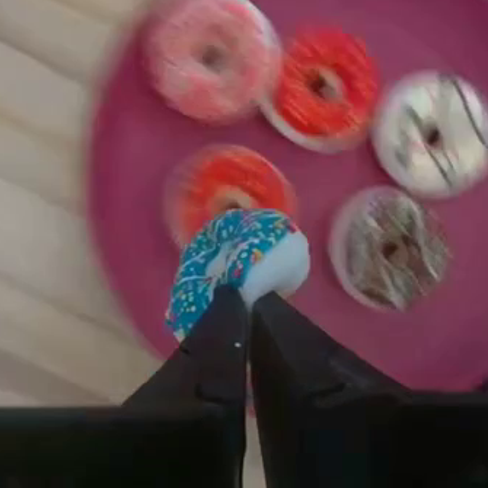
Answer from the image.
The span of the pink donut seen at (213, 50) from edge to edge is 5.2 cm.
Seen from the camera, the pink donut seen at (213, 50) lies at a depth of 18.6 cm.
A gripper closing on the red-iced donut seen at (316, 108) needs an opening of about 4.0 cm.
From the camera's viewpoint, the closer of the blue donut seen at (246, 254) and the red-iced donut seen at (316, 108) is the blue donut.
